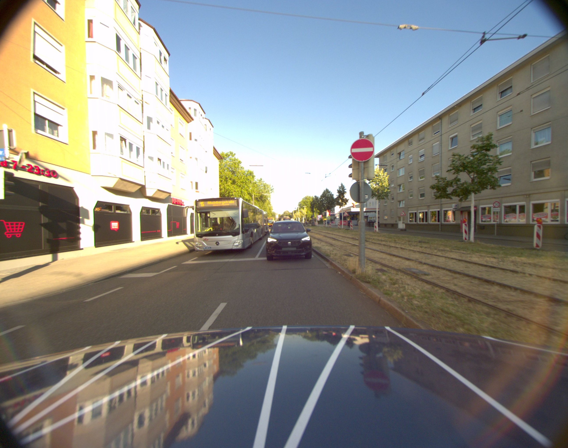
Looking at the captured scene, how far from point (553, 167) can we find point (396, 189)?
19.3 metres

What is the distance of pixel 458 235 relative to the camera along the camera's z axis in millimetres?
20814

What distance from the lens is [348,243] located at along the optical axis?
14.5 meters

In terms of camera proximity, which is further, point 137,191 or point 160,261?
point 137,191

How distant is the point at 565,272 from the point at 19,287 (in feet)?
51.5

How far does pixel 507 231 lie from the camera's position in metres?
18.2

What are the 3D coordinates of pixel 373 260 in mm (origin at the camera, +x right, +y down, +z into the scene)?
(3691, 1426, 8324)

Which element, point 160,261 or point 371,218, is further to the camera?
point 371,218

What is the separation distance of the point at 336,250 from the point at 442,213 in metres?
22.2

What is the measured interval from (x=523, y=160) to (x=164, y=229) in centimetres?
3109

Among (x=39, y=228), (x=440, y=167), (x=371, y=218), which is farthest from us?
(x=371, y=218)

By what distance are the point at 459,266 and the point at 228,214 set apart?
380 inches

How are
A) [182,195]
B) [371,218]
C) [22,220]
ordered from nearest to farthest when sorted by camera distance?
[22,220] → [182,195] → [371,218]

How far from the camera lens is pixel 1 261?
6802mm

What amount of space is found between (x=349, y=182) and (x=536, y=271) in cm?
637

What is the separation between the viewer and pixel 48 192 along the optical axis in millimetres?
8272

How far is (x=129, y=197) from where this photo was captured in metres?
13.0

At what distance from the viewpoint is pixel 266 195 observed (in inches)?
2497

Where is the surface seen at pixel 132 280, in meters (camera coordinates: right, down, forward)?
(-4.98, 1.76, 6.52)

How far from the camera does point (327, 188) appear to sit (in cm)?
4214

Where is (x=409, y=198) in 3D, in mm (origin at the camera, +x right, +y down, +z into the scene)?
(19482, -4382, 31337)

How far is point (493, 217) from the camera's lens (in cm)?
1948

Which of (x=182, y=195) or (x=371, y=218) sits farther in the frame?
(x=371, y=218)
